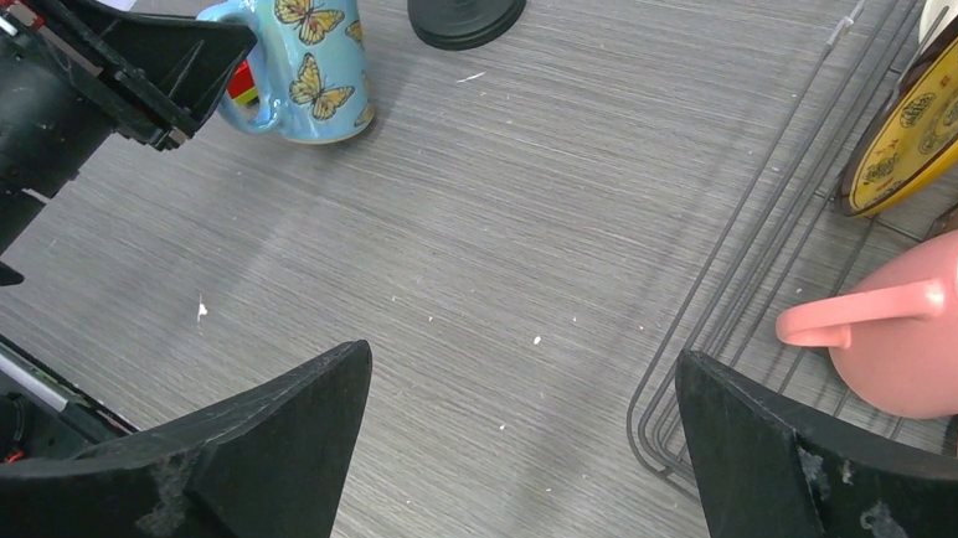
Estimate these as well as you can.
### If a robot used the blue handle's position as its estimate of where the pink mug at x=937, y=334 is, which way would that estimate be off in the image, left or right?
left

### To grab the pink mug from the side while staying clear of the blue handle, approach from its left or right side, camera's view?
right

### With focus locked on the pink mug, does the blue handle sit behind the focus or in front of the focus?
behind the focus

